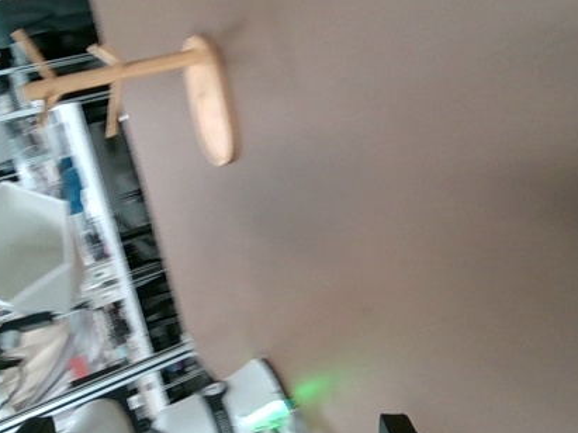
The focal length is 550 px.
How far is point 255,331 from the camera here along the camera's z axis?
3.666ft

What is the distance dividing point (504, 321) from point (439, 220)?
10.7cm

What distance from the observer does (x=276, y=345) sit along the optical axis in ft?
3.387

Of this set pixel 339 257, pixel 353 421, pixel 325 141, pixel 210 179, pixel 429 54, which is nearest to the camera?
pixel 429 54

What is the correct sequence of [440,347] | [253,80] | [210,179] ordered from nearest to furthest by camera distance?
[440,347]
[253,80]
[210,179]

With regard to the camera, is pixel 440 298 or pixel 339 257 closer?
pixel 440 298

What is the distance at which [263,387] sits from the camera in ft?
3.464

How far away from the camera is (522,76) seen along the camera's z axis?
1.320 ft

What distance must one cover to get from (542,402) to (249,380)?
0.679 meters

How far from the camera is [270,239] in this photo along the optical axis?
35.12 inches

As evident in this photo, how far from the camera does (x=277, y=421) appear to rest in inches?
41.25

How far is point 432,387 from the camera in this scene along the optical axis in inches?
24.47

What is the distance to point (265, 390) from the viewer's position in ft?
3.457

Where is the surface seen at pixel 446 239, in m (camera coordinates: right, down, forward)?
(0.148, 0.022, 0.524)

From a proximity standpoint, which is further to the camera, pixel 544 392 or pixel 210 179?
pixel 210 179

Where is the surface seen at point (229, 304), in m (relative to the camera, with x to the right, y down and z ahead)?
(-0.133, 0.197, 1.212)

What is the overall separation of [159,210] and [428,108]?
1.151 m

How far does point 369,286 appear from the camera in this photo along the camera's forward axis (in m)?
0.671

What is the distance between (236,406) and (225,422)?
35 millimetres

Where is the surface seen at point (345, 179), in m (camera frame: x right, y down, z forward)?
(0.065, -0.043, 0.645)

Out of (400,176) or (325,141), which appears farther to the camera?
(325,141)

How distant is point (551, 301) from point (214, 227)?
2.585 feet

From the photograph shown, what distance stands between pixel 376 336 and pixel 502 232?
27.8 centimetres
